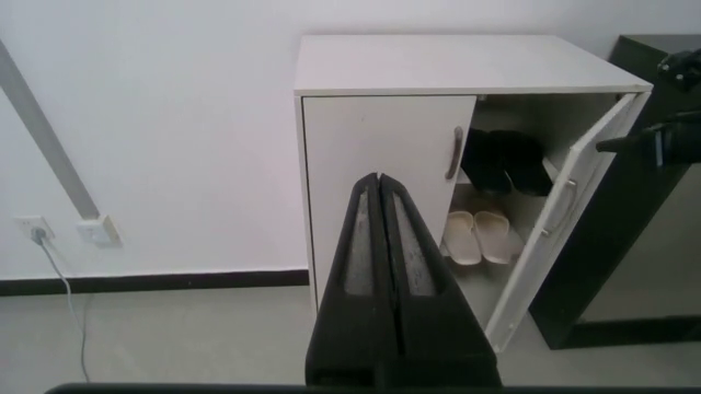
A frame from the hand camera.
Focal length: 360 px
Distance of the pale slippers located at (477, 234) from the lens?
80.0 cm
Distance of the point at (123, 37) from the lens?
63.7 cm
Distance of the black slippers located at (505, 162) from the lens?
67.5 cm
